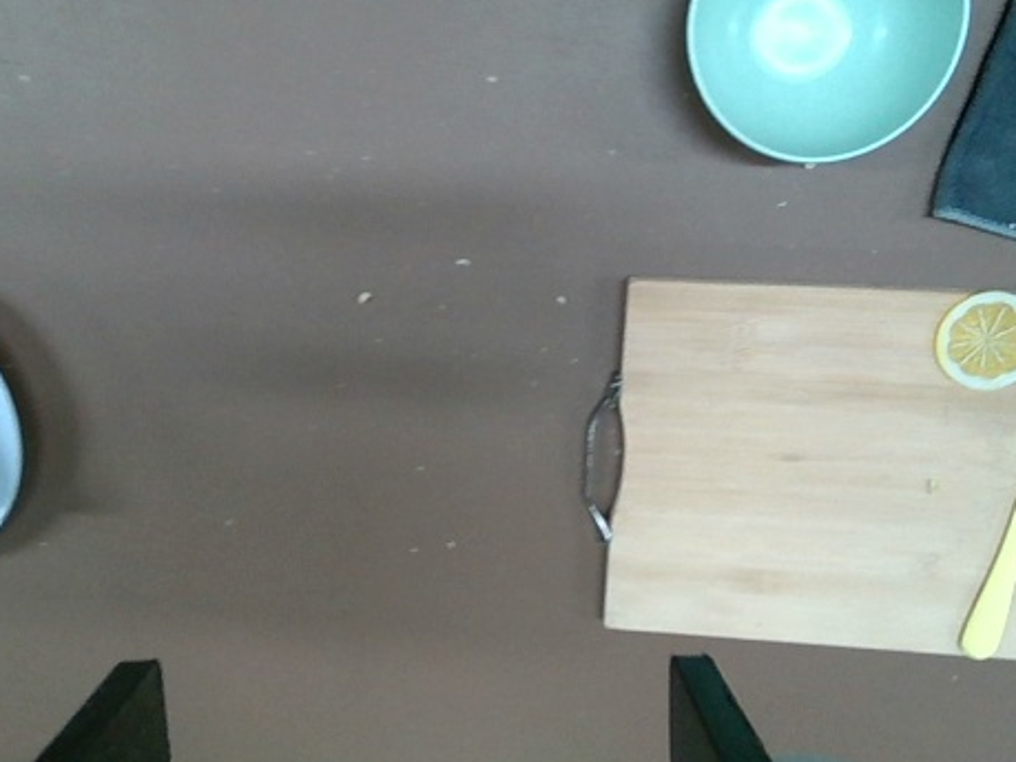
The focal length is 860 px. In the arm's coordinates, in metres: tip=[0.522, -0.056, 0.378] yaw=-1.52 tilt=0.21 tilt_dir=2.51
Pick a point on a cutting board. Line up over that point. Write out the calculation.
Cutting board: pixel (817, 488)
Going straight down, the gripper lands at: (534, 287)
Offset right in the picture ~ 0.178 m
Offset up in the picture ~ -0.121 m
Picture right, in the arm's axes = (cos(yaw), sin(yaw)) = (cos(-1.52), sin(-1.52)) = (0.051, -0.999)
Picture up, in the arm's axes = (-sin(yaw), cos(yaw)) = (0.999, 0.051)
Move = offset right * picture right + offset up * picture up = 0.178 * (0.051, -0.999) + (-0.121) * (0.999, 0.051) = (-0.112, -0.184) m
New position = tip + move = (0.522, -0.056) + (-0.112, -0.184) = (0.410, -0.240) m
Distance to move = sqrt((-0.112)**2 + (-0.184)**2) = 0.215 m
Lined up to begin with (within 0.02 m)? 0.215 >= 0.02, so no
